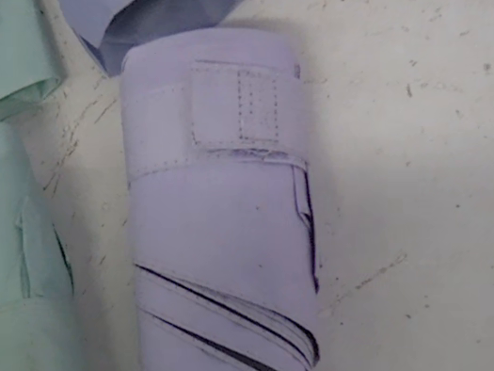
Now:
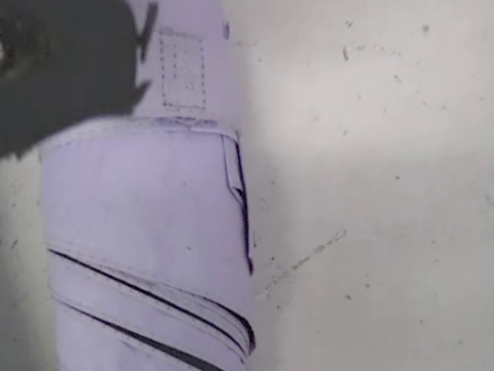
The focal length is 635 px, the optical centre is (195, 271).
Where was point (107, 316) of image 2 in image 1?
[186, 325]
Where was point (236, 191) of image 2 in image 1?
[304, 216]
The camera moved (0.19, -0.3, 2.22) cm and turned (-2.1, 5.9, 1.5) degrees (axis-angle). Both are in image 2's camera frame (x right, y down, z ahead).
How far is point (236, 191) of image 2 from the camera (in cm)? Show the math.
In image 1: (304, 216)
Lens distortion: small, but non-square pixels can throw off triangulation
Depth by eye ≈ 20.8 cm
